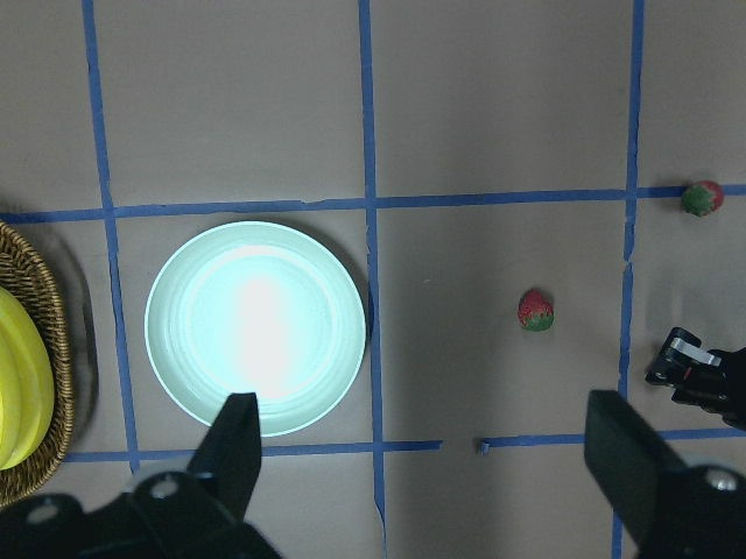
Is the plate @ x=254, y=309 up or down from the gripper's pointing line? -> down
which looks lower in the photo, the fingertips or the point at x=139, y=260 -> the fingertips
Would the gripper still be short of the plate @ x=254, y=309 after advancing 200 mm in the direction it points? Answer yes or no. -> yes
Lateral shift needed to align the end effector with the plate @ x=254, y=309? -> left by 136 mm
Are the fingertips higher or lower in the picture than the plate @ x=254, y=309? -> lower
